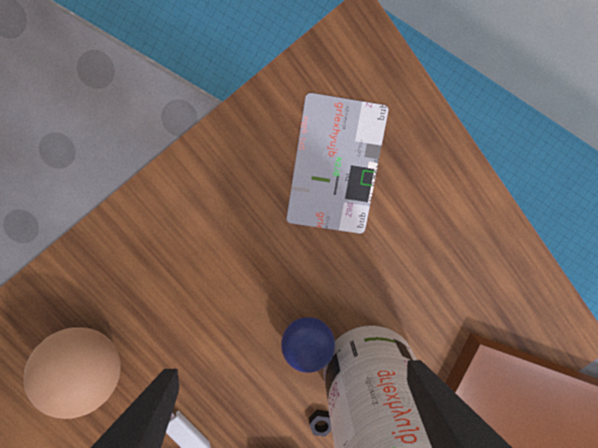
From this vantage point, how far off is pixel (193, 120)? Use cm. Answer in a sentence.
In this image, the depth of pixel (193, 120) is roughly 29.6 centimeters.
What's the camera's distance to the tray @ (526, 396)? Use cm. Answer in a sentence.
The distance between the lens and the tray @ (526, 396) is 34.5 centimeters.
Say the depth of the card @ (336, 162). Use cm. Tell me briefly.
The camera is separated from the card @ (336, 162) by 30.3 centimeters.
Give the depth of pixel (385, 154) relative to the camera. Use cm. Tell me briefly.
From the lens, pixel (385, 154) is about 30.4 centimeters away.
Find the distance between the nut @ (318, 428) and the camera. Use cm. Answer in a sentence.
The range from the camera to the nut @ (318, 428) is 34.4 centimeters.
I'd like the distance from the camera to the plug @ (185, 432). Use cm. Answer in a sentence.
From the look of it, the plug @ (185, 432) is 33.6 centimeters from the camera.
